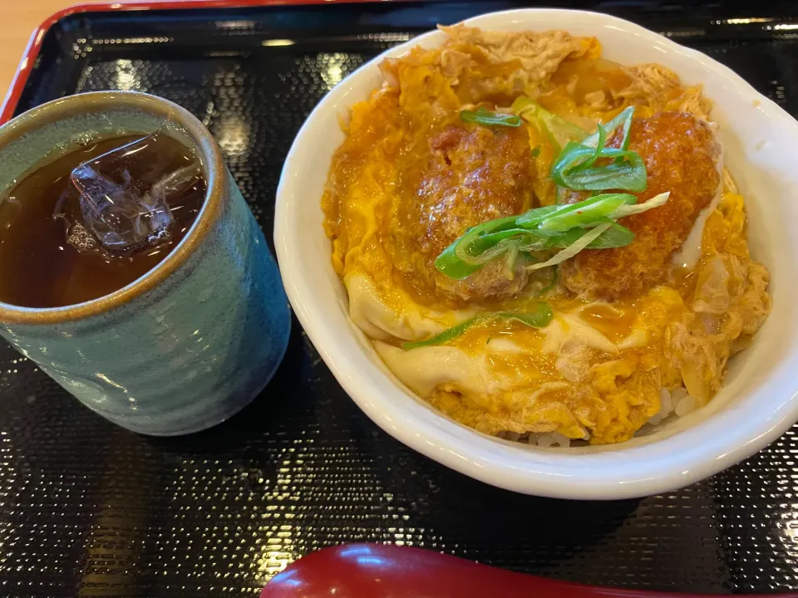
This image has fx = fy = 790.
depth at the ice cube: 9.3 inches
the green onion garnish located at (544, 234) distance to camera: 9.0 inches
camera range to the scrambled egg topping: 9.6 inches
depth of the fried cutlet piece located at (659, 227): 9.3 inches
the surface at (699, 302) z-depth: 9.5 inches
